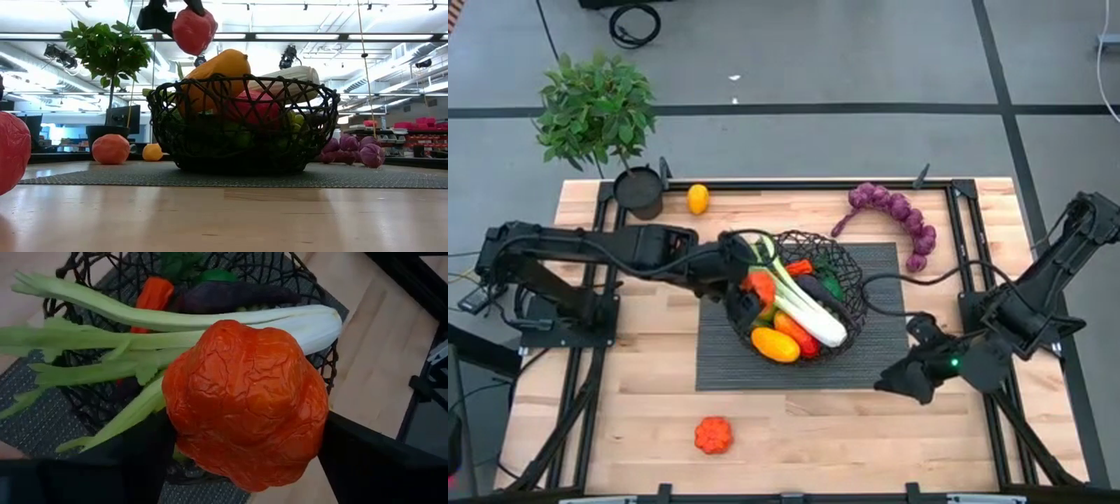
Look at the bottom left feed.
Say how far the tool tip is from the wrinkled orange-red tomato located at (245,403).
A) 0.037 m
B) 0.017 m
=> A
